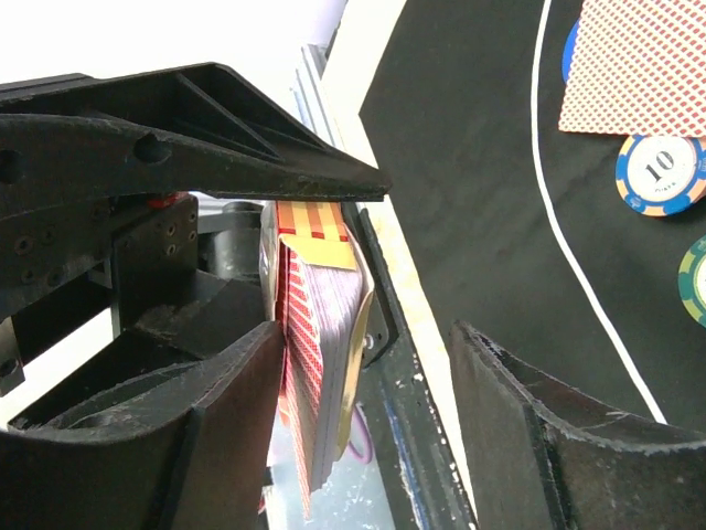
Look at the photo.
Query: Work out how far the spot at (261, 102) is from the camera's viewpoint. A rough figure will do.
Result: approx. 0.17 metres
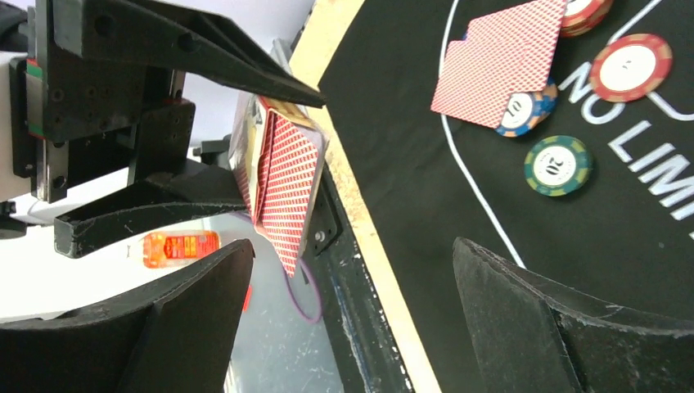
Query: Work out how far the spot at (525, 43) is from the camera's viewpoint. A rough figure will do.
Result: approx. 0.25 metres
